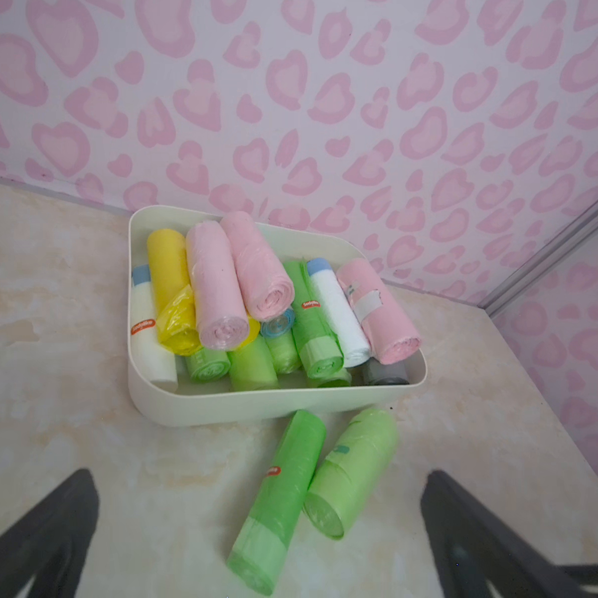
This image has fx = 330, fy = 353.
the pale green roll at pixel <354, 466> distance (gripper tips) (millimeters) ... 270
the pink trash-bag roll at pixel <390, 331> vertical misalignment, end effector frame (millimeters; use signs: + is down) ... 114
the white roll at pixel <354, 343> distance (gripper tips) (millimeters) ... 313
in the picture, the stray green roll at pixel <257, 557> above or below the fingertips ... below
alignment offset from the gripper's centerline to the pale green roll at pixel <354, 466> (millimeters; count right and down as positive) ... (93, 197)
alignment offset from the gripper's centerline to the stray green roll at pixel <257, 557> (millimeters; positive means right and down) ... (-1, 195)
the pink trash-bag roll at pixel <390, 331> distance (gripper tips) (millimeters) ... 319
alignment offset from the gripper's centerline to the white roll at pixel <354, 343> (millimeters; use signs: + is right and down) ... (111, 132)
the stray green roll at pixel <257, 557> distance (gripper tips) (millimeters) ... 212
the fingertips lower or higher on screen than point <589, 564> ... higher
